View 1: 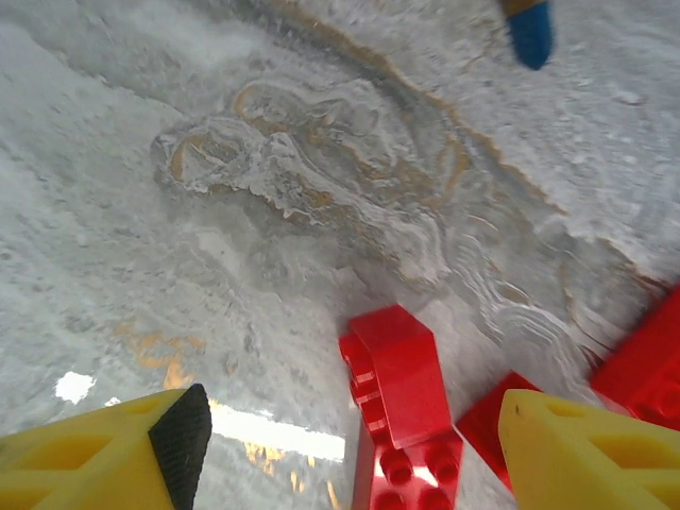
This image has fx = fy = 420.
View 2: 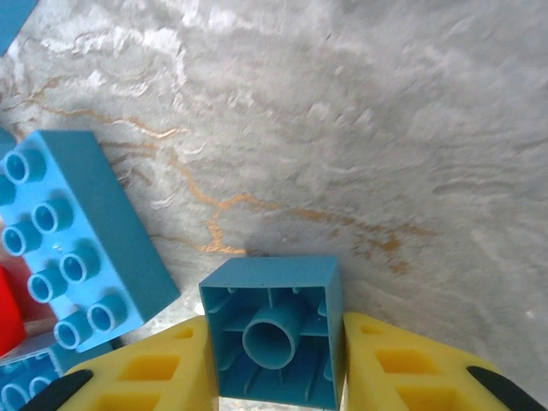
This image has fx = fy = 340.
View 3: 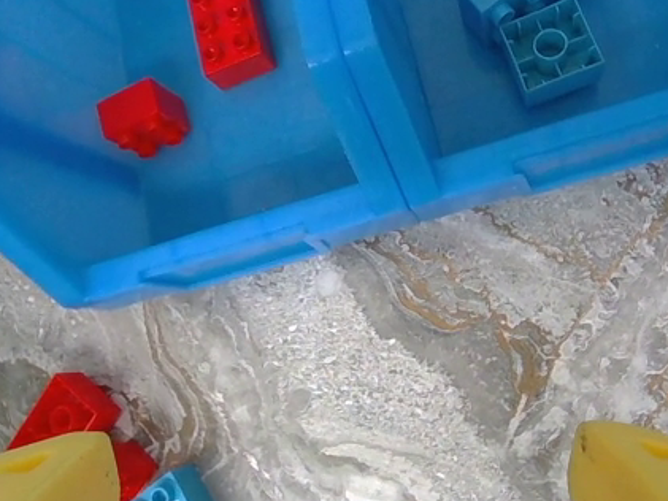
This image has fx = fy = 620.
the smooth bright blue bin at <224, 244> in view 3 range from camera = 243 millimetres
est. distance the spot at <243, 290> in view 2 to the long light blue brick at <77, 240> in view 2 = 51 millimetres
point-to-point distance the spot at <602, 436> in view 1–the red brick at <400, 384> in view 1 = 58 millimetres
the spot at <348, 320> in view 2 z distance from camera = 86 millimetres
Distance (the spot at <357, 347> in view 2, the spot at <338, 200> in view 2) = 37 millimetres
